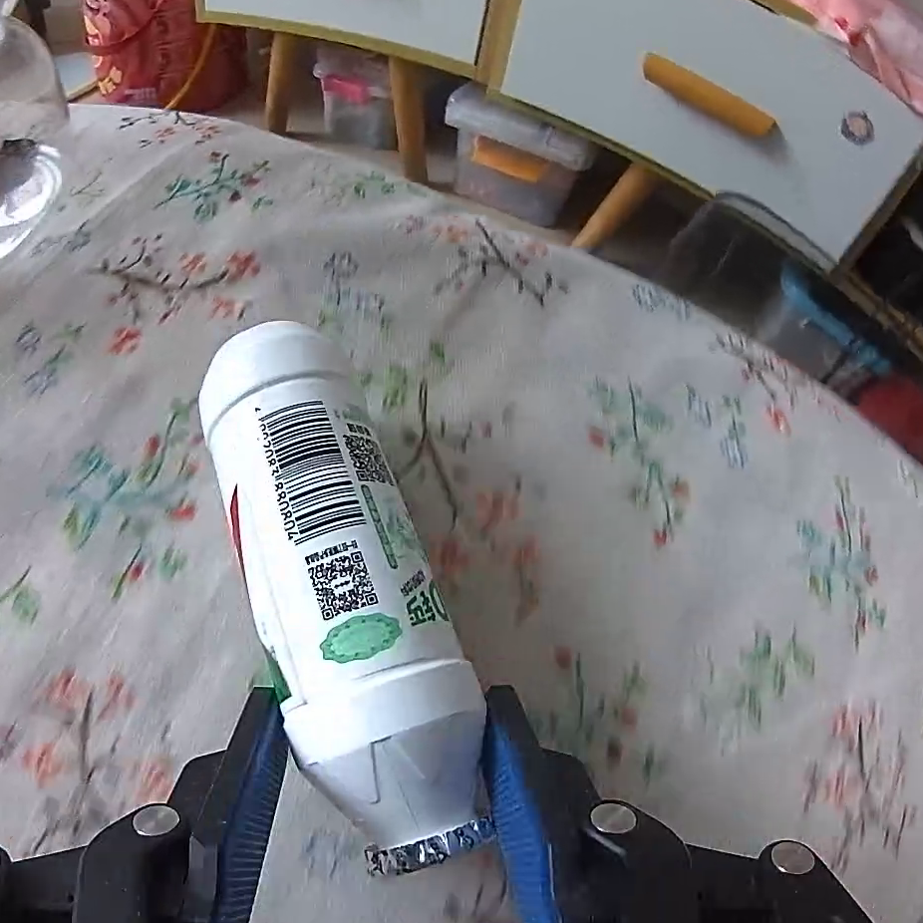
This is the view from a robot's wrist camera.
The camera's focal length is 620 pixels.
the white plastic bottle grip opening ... 1.3 inches
